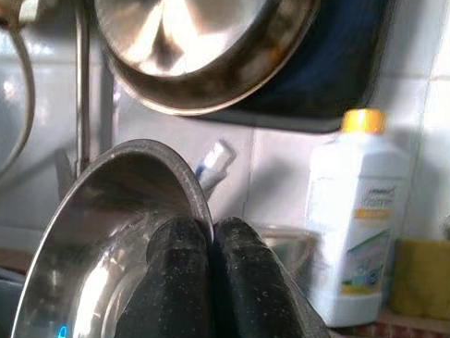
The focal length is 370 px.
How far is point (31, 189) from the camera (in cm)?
53.4
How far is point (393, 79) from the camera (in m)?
0.42
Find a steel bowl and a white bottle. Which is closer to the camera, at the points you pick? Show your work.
Steel bowl: pixel (87, 269), depth ≈ 20.6 cm
White bottle: pixel (358, 170), depth ≈ 35.2 cm
Comparison: 20.6 < 35.2
Answer: steel bowl
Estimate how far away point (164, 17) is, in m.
0.39
